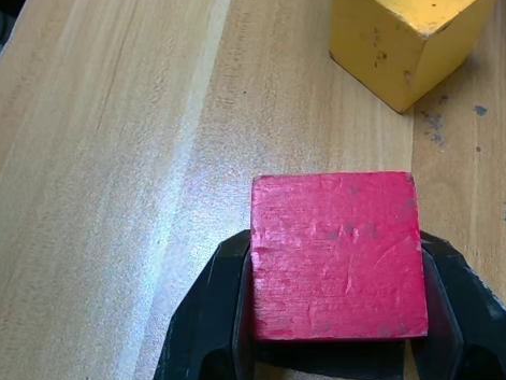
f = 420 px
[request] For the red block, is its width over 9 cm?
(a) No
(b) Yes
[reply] (a)
